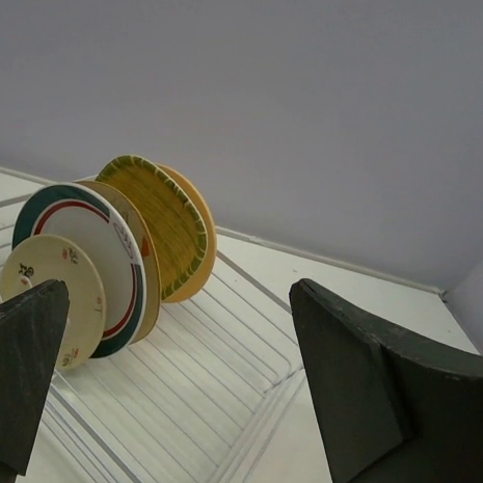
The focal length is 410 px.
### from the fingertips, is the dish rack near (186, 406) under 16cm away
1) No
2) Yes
1

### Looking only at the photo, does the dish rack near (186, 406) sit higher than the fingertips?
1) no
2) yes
1

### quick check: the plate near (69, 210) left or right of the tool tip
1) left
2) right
1

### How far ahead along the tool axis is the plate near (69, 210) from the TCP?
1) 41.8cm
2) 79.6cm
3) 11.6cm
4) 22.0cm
4

